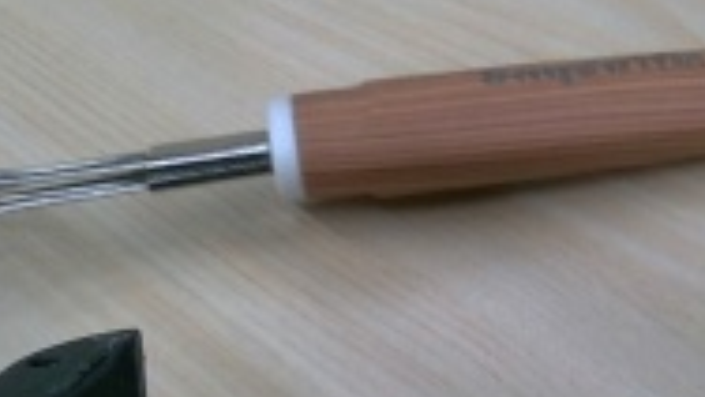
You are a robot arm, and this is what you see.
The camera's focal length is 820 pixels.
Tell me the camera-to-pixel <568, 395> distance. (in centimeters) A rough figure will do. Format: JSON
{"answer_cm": 12}
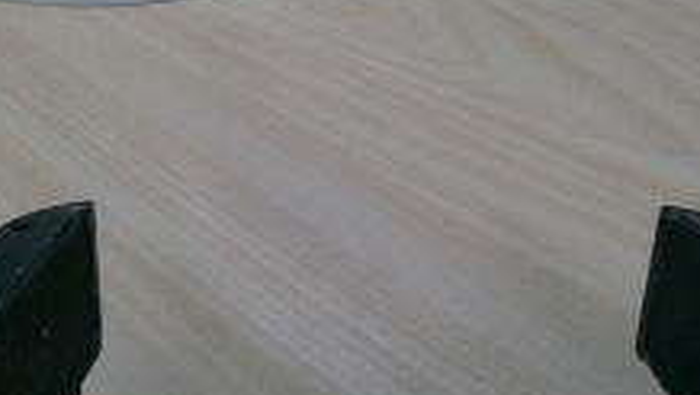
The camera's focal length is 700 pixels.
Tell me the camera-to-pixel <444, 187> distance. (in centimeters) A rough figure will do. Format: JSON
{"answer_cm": 16}
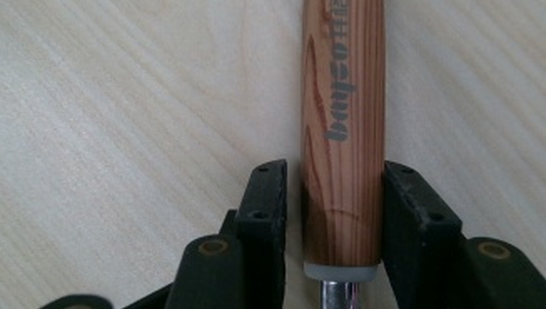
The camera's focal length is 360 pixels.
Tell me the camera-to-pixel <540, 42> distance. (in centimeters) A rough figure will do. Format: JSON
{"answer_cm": 12}
